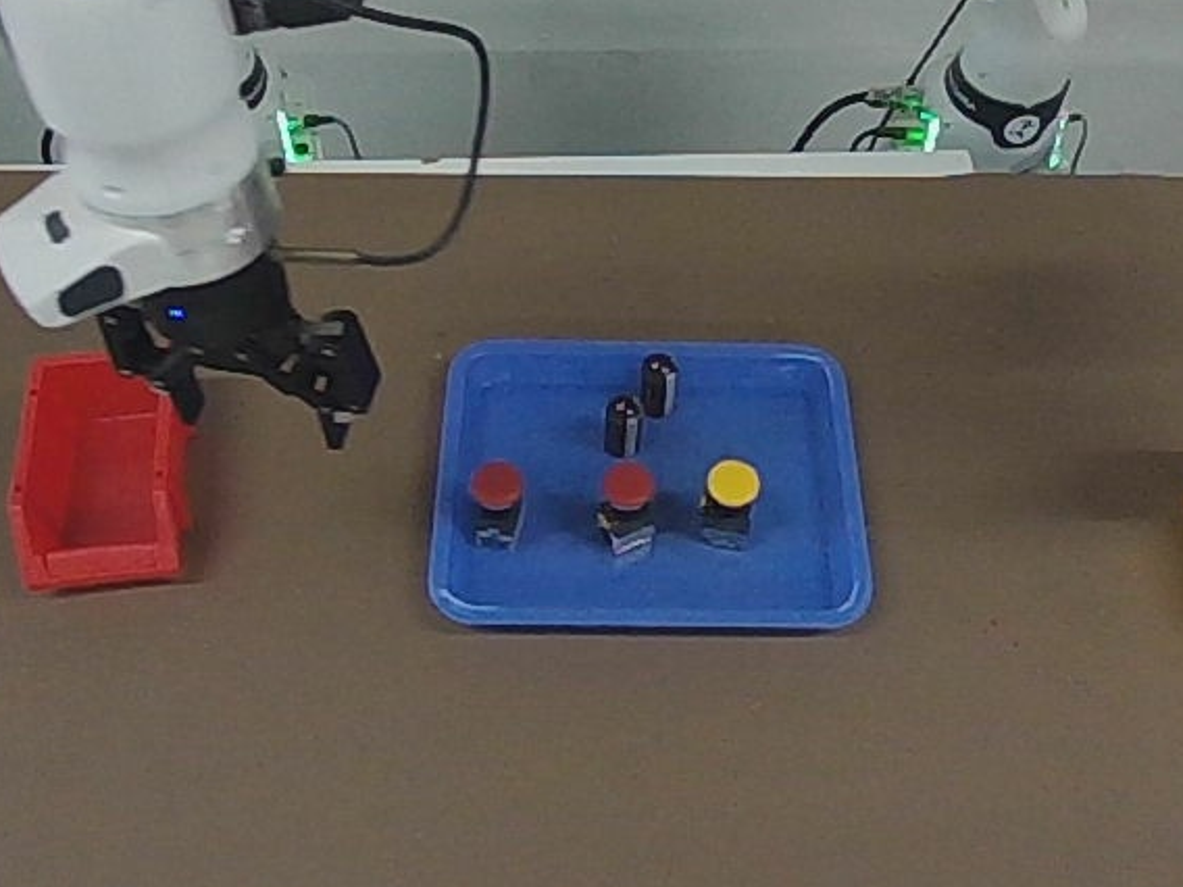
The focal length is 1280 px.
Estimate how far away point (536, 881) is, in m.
0.858
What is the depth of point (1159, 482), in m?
1.044
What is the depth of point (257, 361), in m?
0.692
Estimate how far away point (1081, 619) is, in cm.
97.3
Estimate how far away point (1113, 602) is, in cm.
97.8
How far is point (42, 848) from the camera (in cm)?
86.2
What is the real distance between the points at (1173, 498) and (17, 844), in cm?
90.2
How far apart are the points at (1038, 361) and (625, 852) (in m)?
0.559
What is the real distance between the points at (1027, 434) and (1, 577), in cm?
83.0
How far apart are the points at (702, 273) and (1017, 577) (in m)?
0.389
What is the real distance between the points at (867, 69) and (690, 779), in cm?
135.3
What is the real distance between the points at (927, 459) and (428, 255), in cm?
48.5
